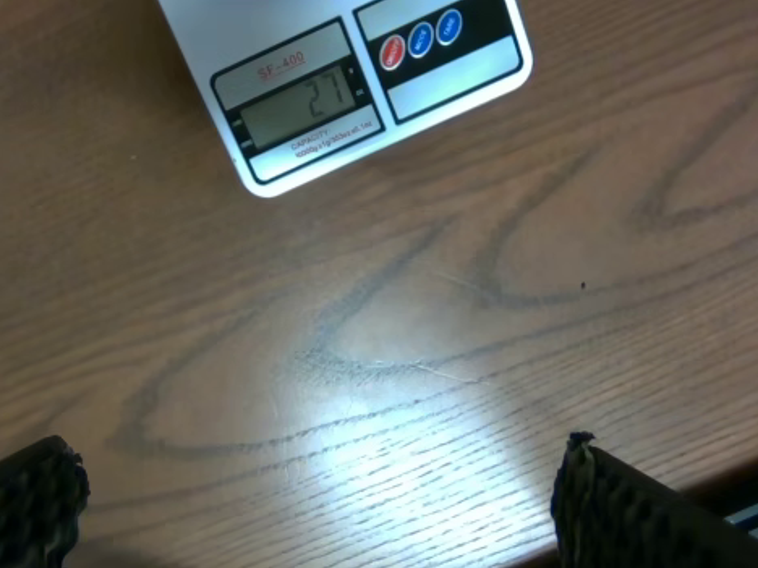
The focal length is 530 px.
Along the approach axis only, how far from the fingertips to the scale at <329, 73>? That'd be 194 mm.
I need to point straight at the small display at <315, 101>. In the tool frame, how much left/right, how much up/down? You'd move 4 mm left and 43 mm up.
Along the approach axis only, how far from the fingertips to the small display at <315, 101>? That'd be 191 mm.
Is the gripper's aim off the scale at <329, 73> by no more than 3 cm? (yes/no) no
